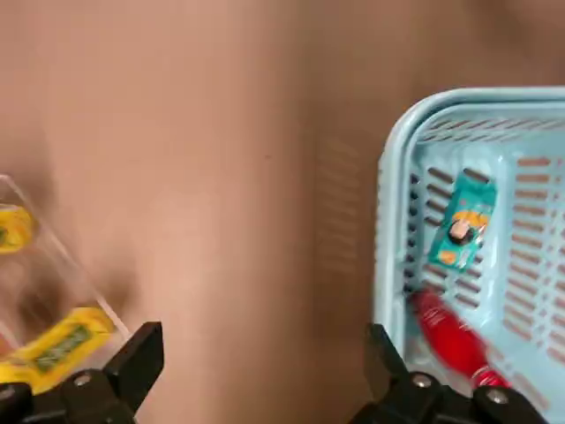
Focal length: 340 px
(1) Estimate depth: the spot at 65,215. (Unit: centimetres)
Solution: About 48.1 cm from the camera.
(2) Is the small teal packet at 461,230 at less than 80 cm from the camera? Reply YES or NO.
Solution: YES
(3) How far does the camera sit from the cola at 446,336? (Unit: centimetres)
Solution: Approximately 38.4 cm.
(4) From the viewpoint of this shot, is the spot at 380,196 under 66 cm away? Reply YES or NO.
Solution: YES
